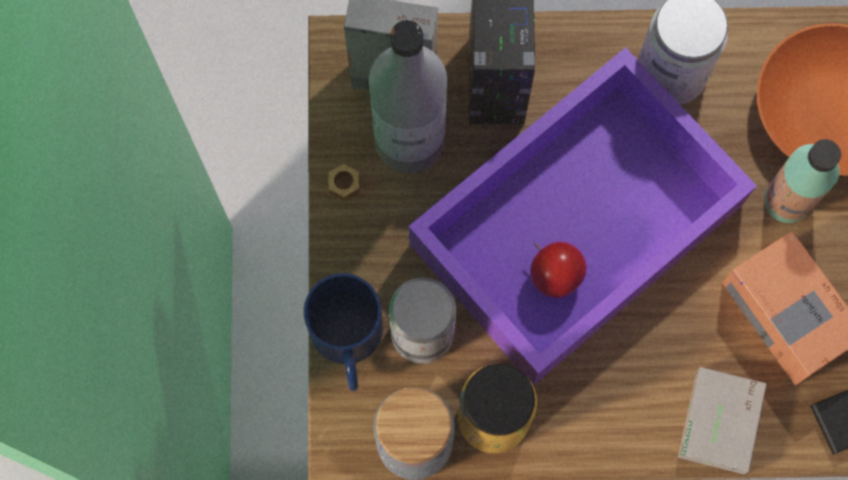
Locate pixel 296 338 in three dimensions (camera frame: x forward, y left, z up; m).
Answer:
(2.604, 0.212, -0.164)

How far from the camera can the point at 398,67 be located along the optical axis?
145.2cm

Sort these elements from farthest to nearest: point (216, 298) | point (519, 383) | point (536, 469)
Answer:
point (216, 298)
point (536, 469)
point (519, 383)

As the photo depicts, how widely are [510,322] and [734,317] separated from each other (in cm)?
25.3

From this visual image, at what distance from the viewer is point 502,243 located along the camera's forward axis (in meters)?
1.669

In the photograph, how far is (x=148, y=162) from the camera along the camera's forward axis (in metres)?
1.823

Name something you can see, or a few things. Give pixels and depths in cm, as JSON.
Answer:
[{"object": "box", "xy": [722, 420], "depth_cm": 159.9}, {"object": "bottle", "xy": [803, 181], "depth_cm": 155.9}]

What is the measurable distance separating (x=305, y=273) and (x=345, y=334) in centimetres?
99.6

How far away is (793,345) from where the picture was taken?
1.580 m

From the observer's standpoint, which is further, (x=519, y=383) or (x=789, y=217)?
(x=789, y=217)

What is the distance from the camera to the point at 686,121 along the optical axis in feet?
5.340

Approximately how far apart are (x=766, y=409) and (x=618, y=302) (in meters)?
0.202

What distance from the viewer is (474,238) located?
167.1 cm

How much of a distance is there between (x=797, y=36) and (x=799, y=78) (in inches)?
1.96

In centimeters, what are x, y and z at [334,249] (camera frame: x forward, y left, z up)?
(167.1, 9.6, -1.0)

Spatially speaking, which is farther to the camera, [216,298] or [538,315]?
[216,298]

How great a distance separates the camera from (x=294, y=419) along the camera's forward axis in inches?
101.18

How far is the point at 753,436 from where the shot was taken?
62.81 inches
